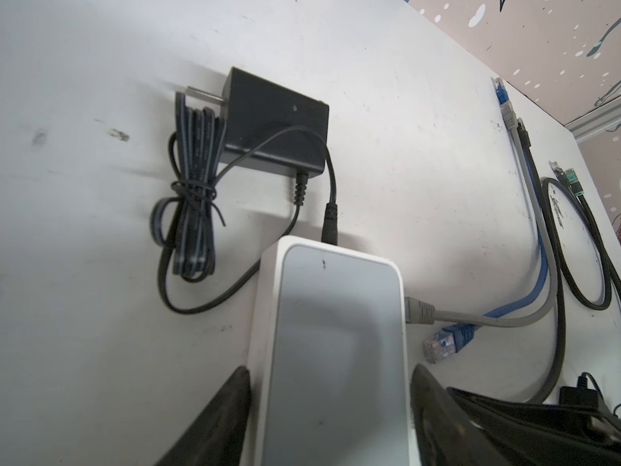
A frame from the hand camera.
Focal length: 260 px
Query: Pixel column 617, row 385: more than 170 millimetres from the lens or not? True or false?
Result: true
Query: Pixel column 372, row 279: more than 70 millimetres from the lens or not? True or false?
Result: true
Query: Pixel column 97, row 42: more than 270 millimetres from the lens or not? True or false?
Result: false
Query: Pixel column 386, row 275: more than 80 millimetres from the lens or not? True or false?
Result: true
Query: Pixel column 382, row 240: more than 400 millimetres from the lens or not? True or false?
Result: false
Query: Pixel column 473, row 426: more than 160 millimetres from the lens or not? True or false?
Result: false
